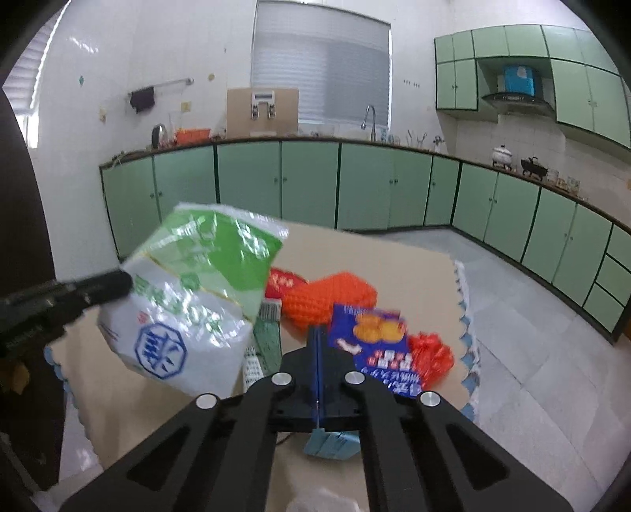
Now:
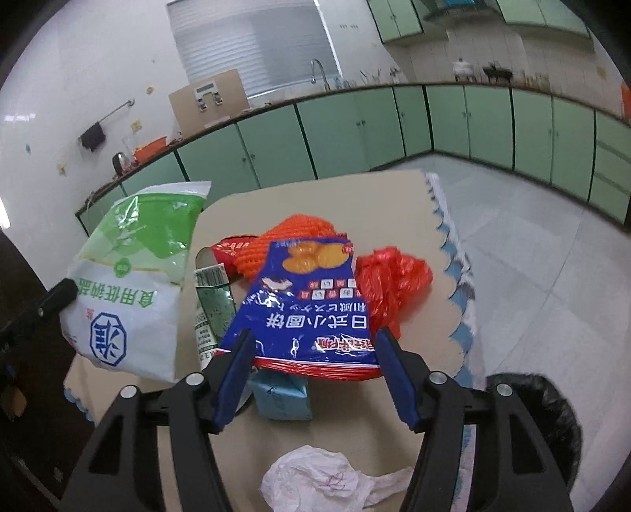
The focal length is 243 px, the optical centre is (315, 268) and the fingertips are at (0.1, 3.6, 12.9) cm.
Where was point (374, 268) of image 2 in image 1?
[424, 350]
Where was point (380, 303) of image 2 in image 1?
[426, 379]
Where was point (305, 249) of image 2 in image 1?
[369, 320]
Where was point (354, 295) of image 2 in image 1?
[410, 368]
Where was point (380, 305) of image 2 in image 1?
[426, 380]
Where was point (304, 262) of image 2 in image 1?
[370, 332]
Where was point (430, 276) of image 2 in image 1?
[452, 362]
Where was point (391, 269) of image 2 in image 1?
[433, 352]
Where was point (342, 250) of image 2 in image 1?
[398, 327]
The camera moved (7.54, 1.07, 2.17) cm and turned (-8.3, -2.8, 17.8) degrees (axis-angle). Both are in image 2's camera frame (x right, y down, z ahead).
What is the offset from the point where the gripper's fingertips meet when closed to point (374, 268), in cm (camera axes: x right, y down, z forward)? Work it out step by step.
In image 1: (424, 350)
Lens distortion: too large to triangulate
Depth ≈ 16.8 cm
Right of the camera = (x − centre x) × depth / focal length = (374 − 315) × 16.8 / 243 = 4.1 cm
Down from the camera = (y − centre y) × depth / focal length = (268 − 268) × 16.8 / 243 = 0.0 cm
From the fingertips = (right, down, depth) − fingertips = (4.1, 0.0, 16.8) − (0.1, 3.6, 12.9) = (4.0, -3.6, 3.9) cm
Would the fingertips close on that exact spot? no
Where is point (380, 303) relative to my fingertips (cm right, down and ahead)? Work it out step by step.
In image 1: (426, 379)
Lens distortion: too large to triangulate
Depth ≈ 15.4 cm
Right of the camera = (x − centre x) × depth / focal length = (380 − 315) × 15.4 / 243 = 4.1 cm
Down from the camera = (y − centre y) × depth / focal length = (303 − 268) × 15.4 / 243 = 2.2 cm
From the fingertips = (right, down, depth) − fingertips = (4.1, 2.2, 15.4) − (0.1, 3.6, 12.9) = (4.0, -1.4, 2.5) cm
Would the fingertips close on that exact spot? no
